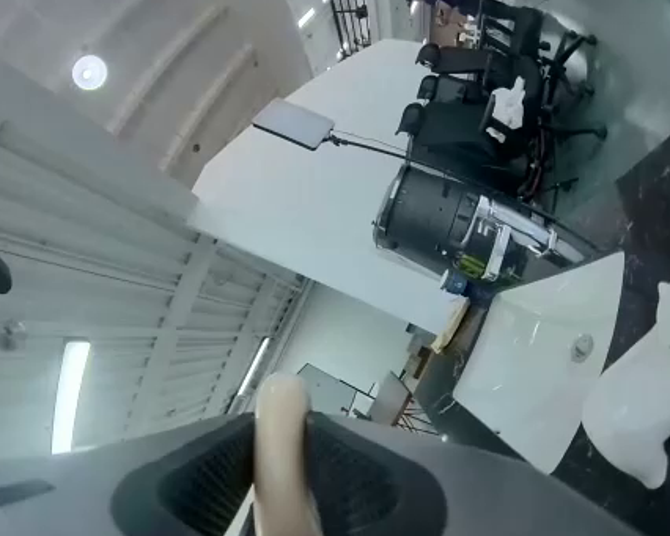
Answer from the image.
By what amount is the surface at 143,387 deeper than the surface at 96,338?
~1.8 feet

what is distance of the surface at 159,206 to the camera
~5.0 feet

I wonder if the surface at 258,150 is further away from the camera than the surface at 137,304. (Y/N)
Y

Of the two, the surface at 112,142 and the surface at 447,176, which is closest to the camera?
The surface at 112,142

